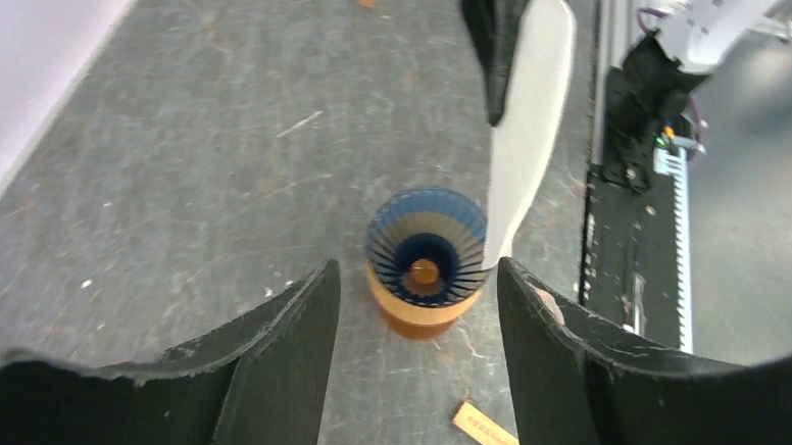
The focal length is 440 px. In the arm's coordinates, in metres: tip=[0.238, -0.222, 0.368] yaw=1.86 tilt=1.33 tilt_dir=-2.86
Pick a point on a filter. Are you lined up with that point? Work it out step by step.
Filter: at (429, 225)
Where the gripper would land if lowered straight down: (414, 374)
Gap right in the picture ≈ 0.013 m
Gap up in the picture ≈ 0.106 m
Picture right, in the arm's axes = (cos(yaw), sin(yaw)) = (cos(1.86), sin(1.86)) = (-0.285, 0.958)
Picture up, in the arm's axes = (-sin(yaw), cos(yaw)) = (-0.958, -0.285)
Move = gap right × picture right + gap up × picture up = 0.013 × (-0.285, 0.958) + 0.106 × (-0.958, -0.285) = (-0.105, -0.018) m
Goal = tip + move = (0.238, -0.222) + (-0.105, -0.018) = (0.133, -0.240) m
Length of the move = √((-0.105)² + (-0.018)²) = 0.107 m
Lined up (within 0.02 m)? 0.107 ≥ 0.02, so no
